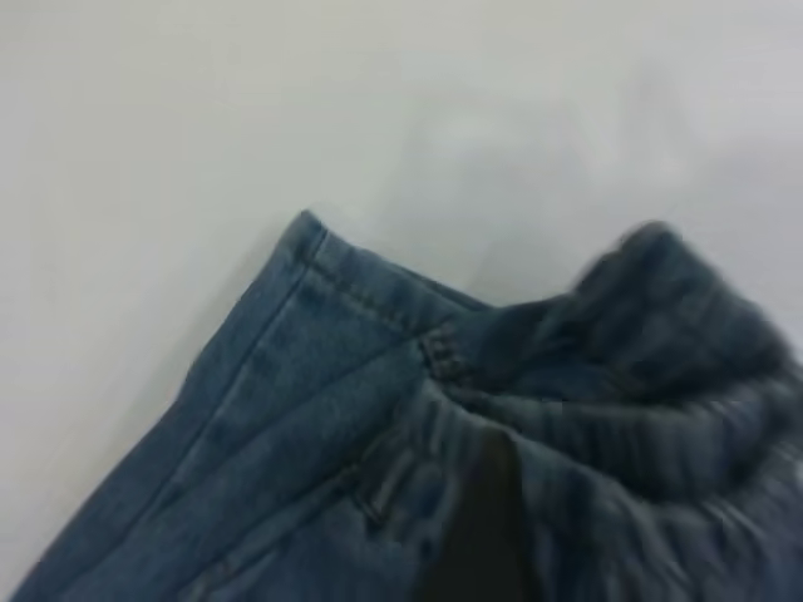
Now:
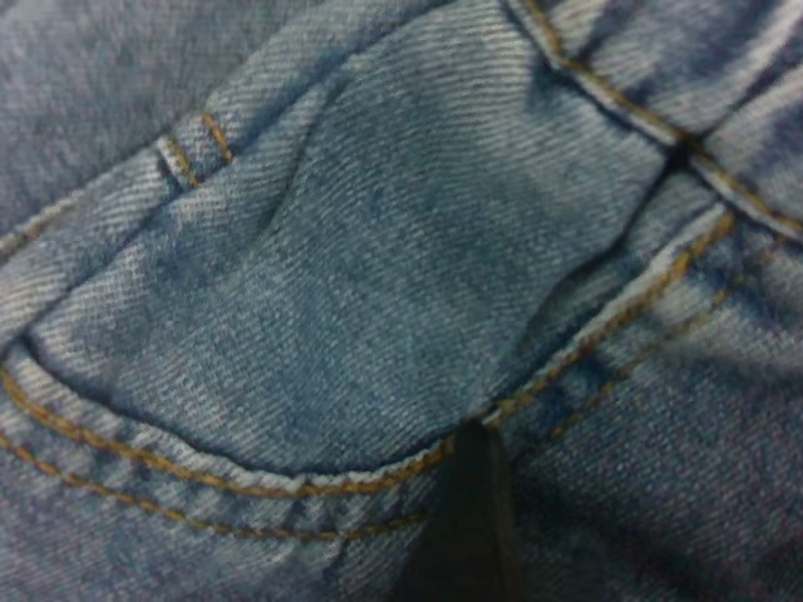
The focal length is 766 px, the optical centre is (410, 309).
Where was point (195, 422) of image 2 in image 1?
out of view
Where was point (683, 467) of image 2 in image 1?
out of view
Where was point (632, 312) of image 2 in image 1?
out of view
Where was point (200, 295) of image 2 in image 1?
out of view
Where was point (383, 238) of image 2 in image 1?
out of view
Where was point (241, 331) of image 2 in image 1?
out of view
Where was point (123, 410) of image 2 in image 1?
out of view
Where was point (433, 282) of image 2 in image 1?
out of view
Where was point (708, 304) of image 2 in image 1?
out of view
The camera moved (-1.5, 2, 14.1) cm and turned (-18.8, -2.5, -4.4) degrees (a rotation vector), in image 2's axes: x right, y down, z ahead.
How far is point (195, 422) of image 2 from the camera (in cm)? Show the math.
Same point in image 1: out of view, so can't triangulate
Depth by eye ≈ 12.1 cm
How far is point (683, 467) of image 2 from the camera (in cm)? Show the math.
Same point in image 1: out of view, so can't triangulate
Depth by eye ≈ 10.8 cm
